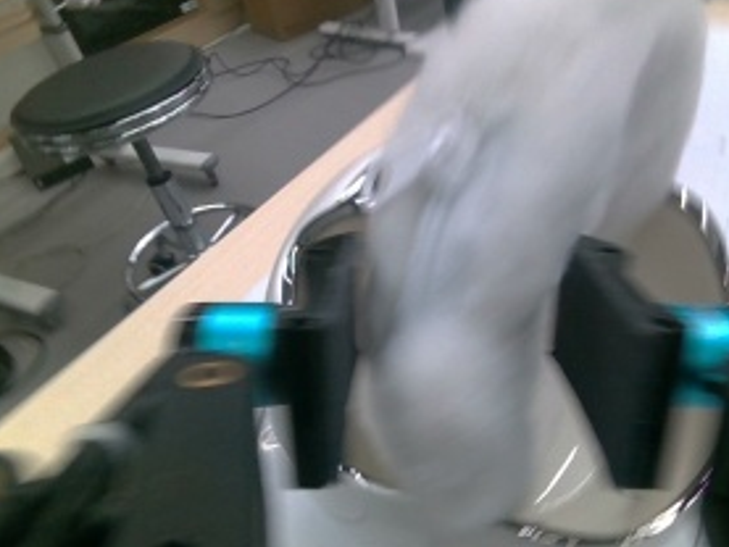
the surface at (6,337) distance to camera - 133.6 centimetres
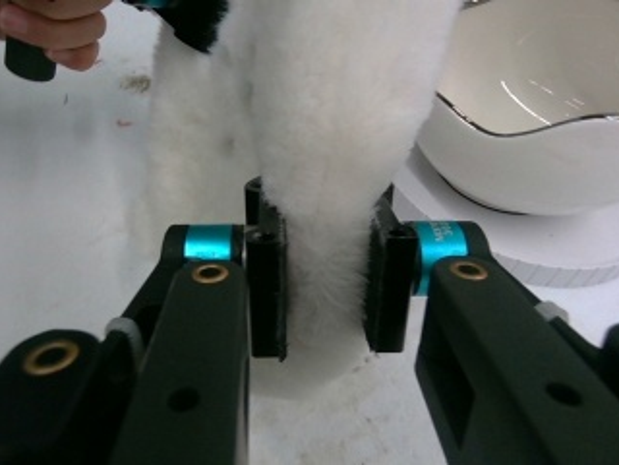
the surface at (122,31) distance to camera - 38.0 centimetres
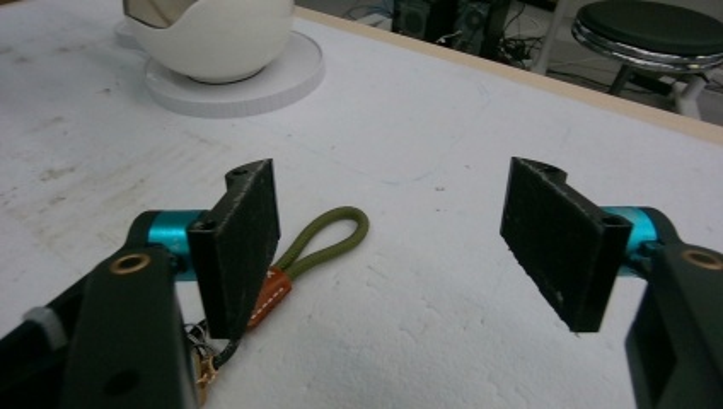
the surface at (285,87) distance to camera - 31.9 centimetres
